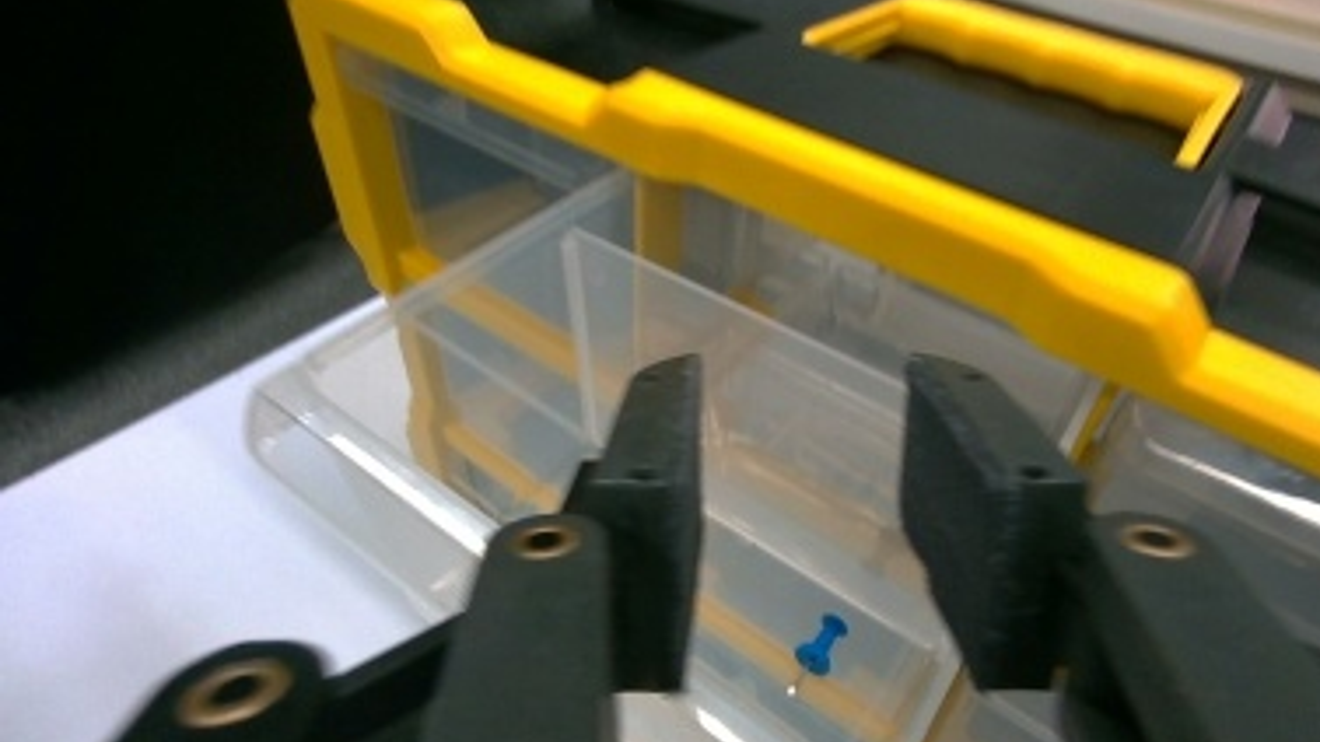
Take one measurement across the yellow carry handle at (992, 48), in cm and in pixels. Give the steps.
Physical size ≈ 11.0 cm
Opposite edges: (867, 7), (1226, 126)
Size in the image = √((1226 - 867)² + (126 - 7)²) = 378 px
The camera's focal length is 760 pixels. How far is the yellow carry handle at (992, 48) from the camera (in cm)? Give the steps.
Depth = focal length · physical size / size in the image = 760 · 11.0 / 378 = 22.1 cm
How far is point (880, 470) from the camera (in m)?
0.157
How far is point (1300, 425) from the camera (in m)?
0.121
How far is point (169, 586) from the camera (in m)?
0.411
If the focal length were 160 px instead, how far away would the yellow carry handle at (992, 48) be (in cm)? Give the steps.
Depth = focal length · physical size / size in the image = 160 · 11.0 / 378 = 4.7 cm
